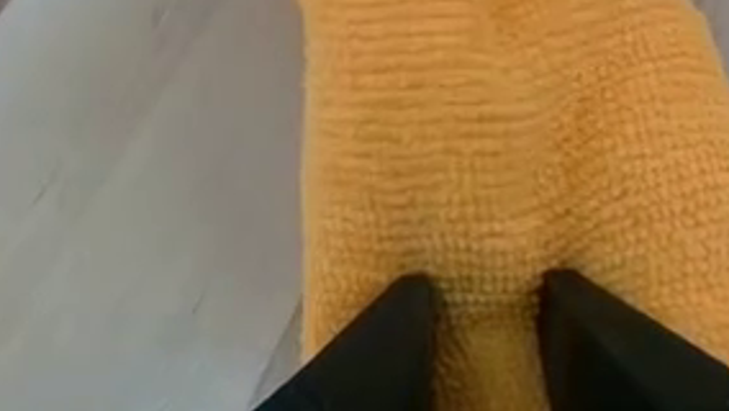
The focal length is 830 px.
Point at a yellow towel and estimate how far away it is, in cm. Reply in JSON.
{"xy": [532, 142], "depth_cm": 10.5}
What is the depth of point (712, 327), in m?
0.097
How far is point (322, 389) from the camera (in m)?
0.073
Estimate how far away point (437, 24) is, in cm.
10.6
